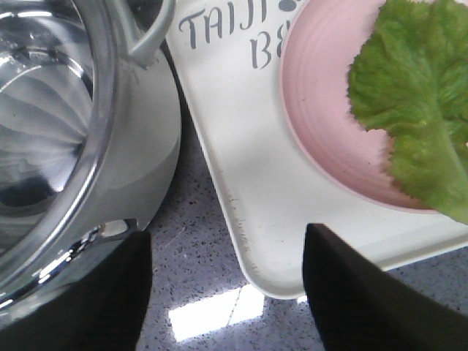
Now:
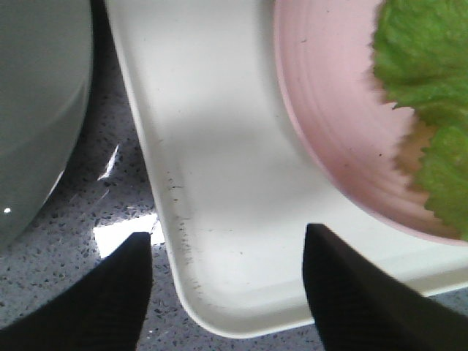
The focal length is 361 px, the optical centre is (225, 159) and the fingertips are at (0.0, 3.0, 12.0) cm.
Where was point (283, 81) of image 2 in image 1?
[291, 124]
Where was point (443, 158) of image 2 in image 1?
[405, 156]
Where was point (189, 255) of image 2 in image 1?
[247, 245]
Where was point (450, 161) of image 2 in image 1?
[410, 157]
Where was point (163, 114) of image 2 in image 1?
[222, 154]
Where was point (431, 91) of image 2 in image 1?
[386, 116]
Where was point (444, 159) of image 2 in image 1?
[406, 157]
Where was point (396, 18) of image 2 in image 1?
[360, 77]
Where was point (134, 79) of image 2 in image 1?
[203, 135]
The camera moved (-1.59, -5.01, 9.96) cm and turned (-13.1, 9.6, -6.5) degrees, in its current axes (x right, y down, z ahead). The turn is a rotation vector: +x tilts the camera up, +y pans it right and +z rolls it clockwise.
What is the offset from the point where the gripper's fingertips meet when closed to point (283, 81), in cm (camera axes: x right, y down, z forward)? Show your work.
Same point in image 1: (291, 124)
Lens distortion: small
Without the rotation = (291, 124) rotated by (13.1, -9.6, 6.5) degrees = (240, 43)
Shift in x = 240 - 283 = -43 px
Pixels from centre = 240 - 225 = 15 px
Depth = (focal length * move right - pixels from centre * move ahead) / shift = (361 * (-1.59) - 15 * 9.96) / (-43) = (-573.99 - 149.4) / (-43) = -723.39 / (-43) = 16.8 cm
Right of the camera = (x - centre x) * depth / focal length = (283 - 225) * 16.8 / 361 = 2.7 cm
Down from the camera = (y - centre y) * depth / focal length = (81 - 159) * 16.8 / 361 = -3.6 cm
From the fingertips = (right, down, depth) - fingertips = (2.7, -3.6, 16.8) - (0.0, 3.0, 12.0) = (2.7, -6.6, 4.8) cm
Would the fingertips close on that exact spot? no
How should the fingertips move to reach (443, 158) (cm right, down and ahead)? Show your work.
Same point in image 1: (405, 156)
Lens distortion: small
Without the rotation = (405, 156) rotated by (13.1, -9.6, 6.5) degrees = (341, 91)
Shift in x = 341 - 443 = -102 px
Pixels from centre = 341 - 225 = 116 px
Depth = (focal length * move right - pixels from centre * move ahead) / shift = (361 * (-1.59) - 116 * 9.96) / (-102) = (-573.99 - 1155.36) / (-102) = -1729.35 / (-102) = 17.0 cm
Right of the camera = (x - centre x) * depth / focal length = (443 - 225) * 17.0 / 361 = 10.3 cm
Down from the camera = (y - centre y) * depth / focal length = (158 - 159) * 17.0 / 361 = 0.0 cm
From the fingertips = (right, down, depth) - fingertips = (10.3, 0.0, 17.0) - (0.0, 3.0, 12.0) = (10.3, -3.0, 5.0) cm
Would the fingertips close on that exact spot? no
